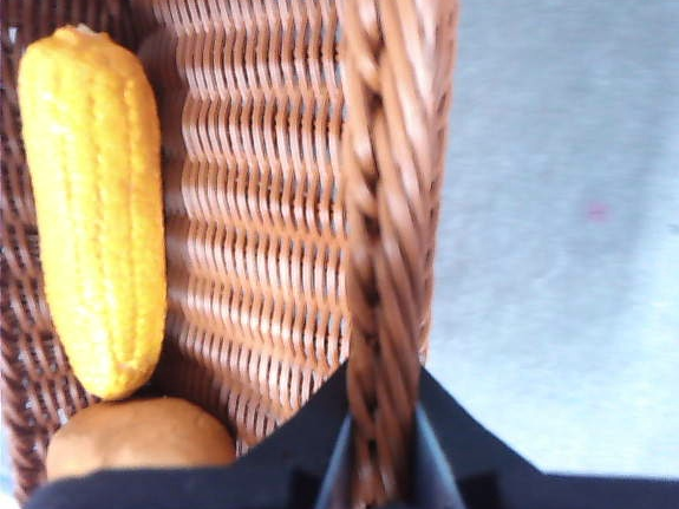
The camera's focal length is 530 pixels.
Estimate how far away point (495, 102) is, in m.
0.28
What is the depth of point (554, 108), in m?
0.27
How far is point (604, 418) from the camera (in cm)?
28.6
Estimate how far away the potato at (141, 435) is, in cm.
19.9
